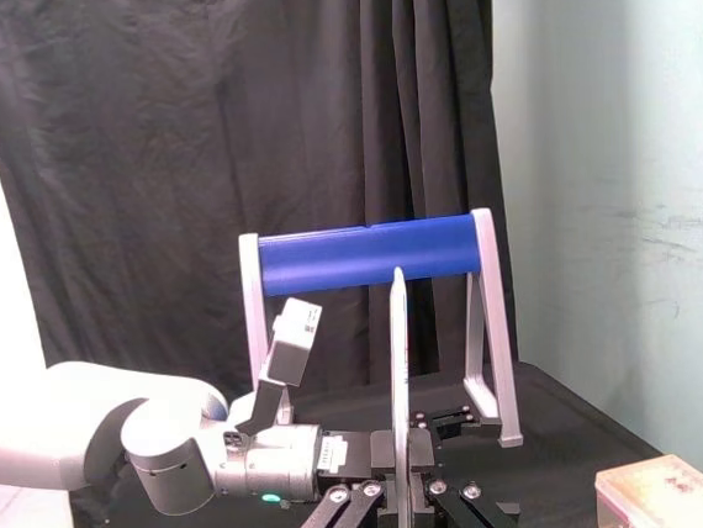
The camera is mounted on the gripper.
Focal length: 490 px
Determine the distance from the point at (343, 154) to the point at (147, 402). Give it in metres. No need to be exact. I'd say 0.85 m.
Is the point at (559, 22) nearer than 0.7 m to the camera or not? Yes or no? No.
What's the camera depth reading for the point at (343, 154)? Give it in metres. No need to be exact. Approximately 1.15 m.
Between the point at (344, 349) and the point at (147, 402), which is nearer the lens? The nearer one is the point at (147, 402).
